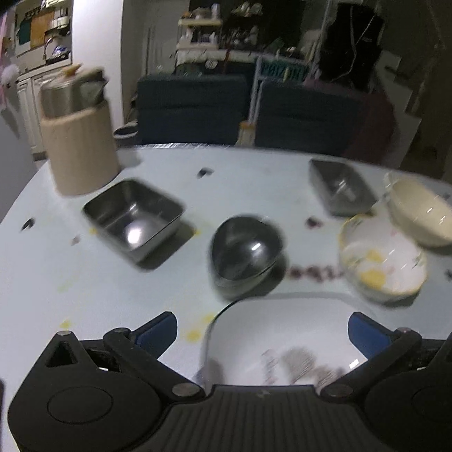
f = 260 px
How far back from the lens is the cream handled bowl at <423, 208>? about 0.486 metres
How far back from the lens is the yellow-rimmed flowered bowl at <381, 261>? about 0.389 metres
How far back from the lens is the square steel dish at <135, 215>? about 0.377 metres
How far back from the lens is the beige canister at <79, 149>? about 0.332 metres
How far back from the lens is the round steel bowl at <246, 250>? about 0.353 metres
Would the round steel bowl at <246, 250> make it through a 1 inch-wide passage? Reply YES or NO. NO
